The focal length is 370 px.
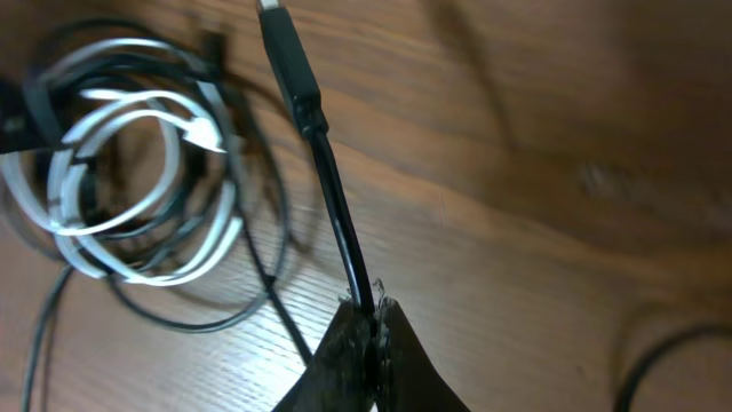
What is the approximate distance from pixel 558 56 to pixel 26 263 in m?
0.327

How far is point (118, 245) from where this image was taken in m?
0.218

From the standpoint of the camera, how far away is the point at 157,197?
0.688 feet

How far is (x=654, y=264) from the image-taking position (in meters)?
0.167

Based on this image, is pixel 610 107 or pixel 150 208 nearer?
pixel 610 107

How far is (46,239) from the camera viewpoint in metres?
0.227

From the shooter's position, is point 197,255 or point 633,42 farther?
point 197,255

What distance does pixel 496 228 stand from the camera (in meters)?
0.180

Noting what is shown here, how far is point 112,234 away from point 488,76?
22.0 cm

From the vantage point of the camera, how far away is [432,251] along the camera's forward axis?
185mm

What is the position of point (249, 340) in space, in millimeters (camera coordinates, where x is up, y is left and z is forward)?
(-75, 62, 203)

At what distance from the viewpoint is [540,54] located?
0.177m

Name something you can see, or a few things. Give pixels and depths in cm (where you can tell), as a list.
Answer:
- coil (125, 172): 21.7 cm
- black cable (326, 172)

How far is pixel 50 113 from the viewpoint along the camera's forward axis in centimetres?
19.7

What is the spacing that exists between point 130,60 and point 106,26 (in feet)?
0.132

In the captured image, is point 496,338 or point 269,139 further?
point 269,139

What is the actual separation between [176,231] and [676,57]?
0.264 metres

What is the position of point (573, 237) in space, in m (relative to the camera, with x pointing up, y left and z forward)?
(-0.016, -0.099, 0.174)
